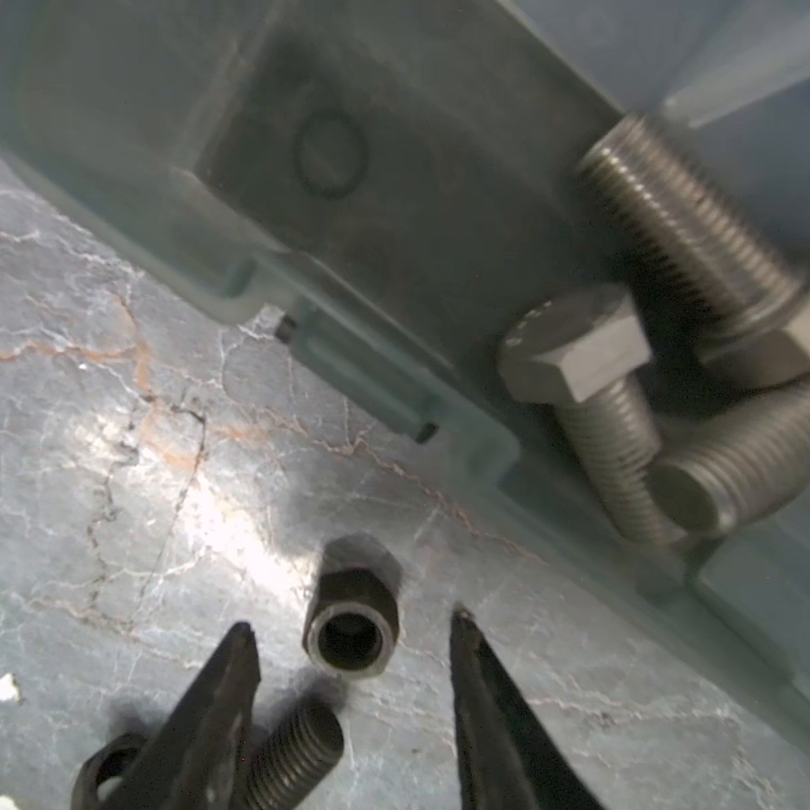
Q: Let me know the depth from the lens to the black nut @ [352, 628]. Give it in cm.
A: 11.4 cm
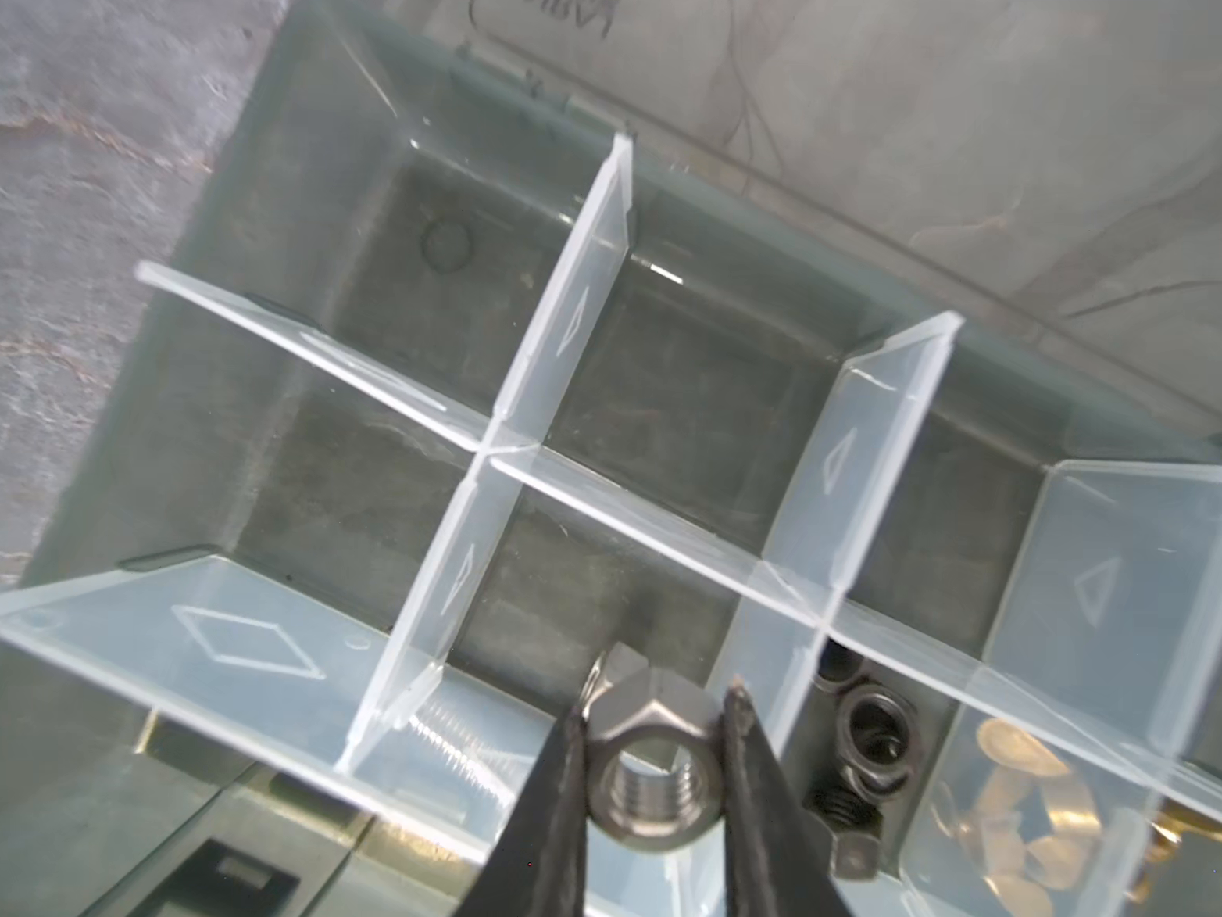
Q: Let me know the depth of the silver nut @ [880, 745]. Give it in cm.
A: 14.9 cm
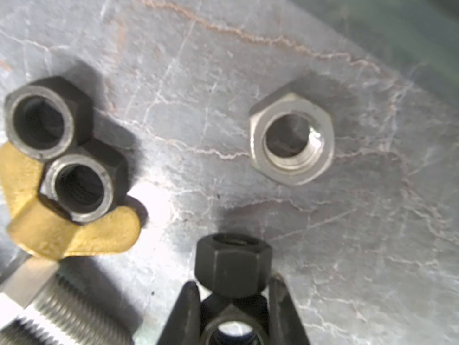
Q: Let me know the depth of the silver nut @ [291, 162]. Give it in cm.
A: 9.5 cm
